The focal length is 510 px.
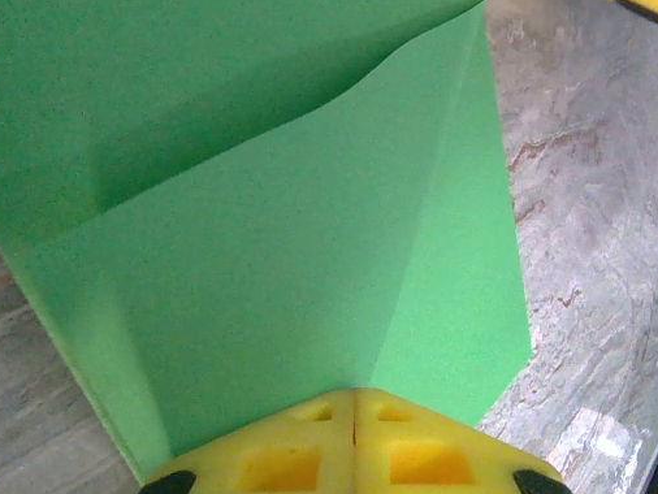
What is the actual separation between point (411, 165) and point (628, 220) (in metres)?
0.13

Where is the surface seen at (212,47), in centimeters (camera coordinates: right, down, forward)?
(-1.5, -2.6, 6.7)

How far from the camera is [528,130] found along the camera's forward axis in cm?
12.6

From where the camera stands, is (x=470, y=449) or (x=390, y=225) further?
(x=390, y=225)

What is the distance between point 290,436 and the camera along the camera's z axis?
2.93 inches

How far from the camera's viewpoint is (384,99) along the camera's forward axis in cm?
8.6

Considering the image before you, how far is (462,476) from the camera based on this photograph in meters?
0.07

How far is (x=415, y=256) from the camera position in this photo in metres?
0.10

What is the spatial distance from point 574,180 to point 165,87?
12.6cm

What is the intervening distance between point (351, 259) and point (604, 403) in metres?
0.16

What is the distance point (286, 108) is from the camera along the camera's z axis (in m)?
0.08

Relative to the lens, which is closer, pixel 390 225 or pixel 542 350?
pixel 390 225

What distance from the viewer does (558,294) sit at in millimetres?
152

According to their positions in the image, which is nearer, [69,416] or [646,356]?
[69,416]

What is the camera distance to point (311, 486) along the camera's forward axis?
0.07 metres

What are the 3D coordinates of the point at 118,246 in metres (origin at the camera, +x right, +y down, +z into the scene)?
(-0.026, 0.000, 0.063)

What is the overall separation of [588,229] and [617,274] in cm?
3.6

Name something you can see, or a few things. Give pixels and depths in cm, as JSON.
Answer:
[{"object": "paper", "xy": [285, 173], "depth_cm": 7.6}]
